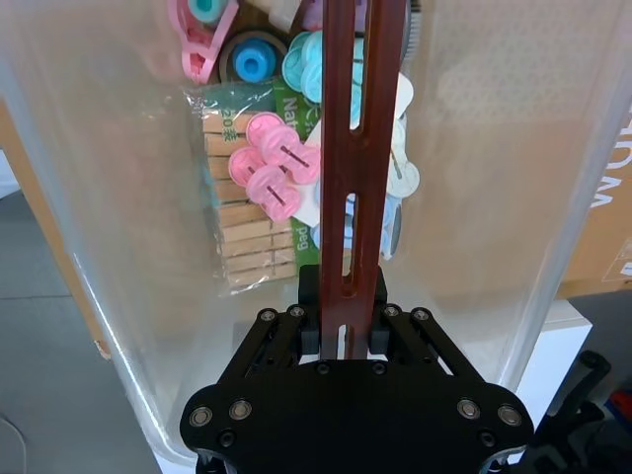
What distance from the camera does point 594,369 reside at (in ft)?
4.63

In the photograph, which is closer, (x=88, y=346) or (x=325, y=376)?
(x=325, y=376)

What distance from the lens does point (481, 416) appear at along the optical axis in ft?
0.35

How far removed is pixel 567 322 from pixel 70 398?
1.31 meters

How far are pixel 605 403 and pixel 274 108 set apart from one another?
6.899 feet

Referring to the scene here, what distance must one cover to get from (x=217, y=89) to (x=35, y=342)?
1.11 metres

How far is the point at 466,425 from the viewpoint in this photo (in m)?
0.10

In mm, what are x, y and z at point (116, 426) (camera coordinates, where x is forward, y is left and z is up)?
(1257, 649, -618)

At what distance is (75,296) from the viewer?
1.148 ft

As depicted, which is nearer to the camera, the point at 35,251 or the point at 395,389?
the point at 395,389

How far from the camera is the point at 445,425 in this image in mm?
105

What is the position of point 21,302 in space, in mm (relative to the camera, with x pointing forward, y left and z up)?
(949, 725, -161)

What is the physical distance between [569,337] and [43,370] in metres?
1.27

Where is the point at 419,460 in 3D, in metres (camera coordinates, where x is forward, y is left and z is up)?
(0.097, -0.027, -0.056)

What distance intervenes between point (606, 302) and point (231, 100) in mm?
1534

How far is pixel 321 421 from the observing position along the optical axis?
0.353 ft

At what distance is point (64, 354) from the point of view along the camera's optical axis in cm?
106.0

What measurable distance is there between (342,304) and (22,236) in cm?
96.2

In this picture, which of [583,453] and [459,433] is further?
[583,453]

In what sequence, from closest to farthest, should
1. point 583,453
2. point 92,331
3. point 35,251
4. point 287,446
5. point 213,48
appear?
point 287,446 < point 213,48 < point 92,331 < point 35,251 < point 583,453

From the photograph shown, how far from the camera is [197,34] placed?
219mm

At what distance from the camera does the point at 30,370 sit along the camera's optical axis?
1081 mm

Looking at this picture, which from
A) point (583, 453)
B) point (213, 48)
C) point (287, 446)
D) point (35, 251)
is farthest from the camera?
point (583, 453)
